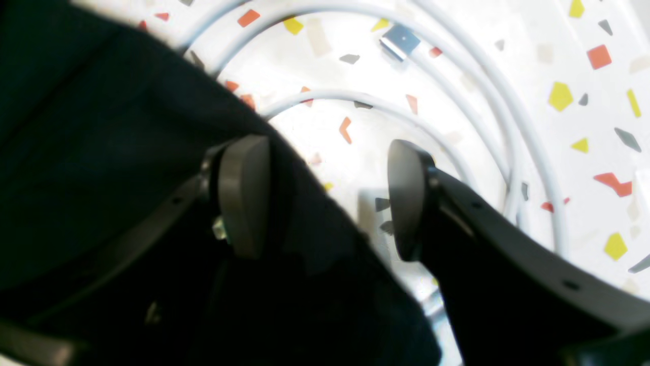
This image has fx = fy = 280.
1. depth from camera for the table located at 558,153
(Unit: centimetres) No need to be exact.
approx. 12 centimetres
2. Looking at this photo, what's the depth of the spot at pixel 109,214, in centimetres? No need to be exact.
approx. 12 centimetres
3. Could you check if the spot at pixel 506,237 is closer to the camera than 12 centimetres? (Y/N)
Y
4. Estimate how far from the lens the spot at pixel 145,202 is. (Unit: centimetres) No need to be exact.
approx. 12 centimetres
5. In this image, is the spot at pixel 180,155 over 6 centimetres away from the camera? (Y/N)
Y
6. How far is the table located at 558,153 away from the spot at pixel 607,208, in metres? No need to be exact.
approx. 0.03 metres
